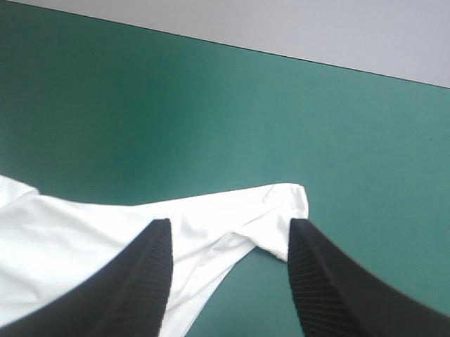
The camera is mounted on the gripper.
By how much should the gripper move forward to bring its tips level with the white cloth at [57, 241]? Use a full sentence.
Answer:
For the fingertips to be even with the white cloth at [57, 241], the arm must advance 257 millimeters.
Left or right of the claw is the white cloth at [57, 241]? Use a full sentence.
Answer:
Measured against the claw, the white cloth at [57, 241] lies left.
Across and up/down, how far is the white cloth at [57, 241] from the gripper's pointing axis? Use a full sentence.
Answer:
The in-plane displacement from the gripper axis to the white cloth at [57, 241] amounts to 206 millimeters to the left and 181 millimeters down.
